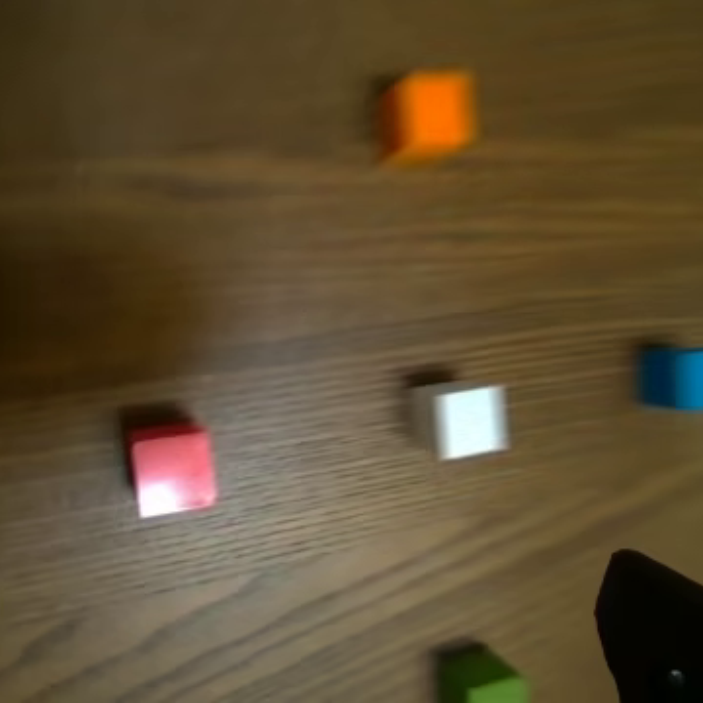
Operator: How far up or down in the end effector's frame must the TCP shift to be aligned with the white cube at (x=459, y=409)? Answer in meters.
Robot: The gripper should go 0.057 meters down.
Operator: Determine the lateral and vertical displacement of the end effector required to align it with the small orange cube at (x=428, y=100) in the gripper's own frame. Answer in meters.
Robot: You'd move 0.041 meters right and 0.053 meters up.
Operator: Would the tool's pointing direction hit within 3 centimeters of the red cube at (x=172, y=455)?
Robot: no
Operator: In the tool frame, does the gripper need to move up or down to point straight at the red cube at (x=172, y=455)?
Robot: It's down.
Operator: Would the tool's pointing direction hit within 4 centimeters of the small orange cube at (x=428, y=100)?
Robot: no
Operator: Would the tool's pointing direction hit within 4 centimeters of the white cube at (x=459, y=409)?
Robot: no
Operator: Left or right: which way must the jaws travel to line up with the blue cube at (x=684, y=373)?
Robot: For the blue cube at (x=684, y=373), it's right.
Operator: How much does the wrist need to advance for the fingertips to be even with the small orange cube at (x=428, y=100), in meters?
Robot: Around 0.188 meters to go.
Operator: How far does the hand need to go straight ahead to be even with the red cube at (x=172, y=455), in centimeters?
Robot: About 10.5 centimeters.
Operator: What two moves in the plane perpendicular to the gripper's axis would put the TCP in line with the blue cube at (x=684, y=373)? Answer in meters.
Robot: Shift 0.164 meters right and 0.058 meters down.
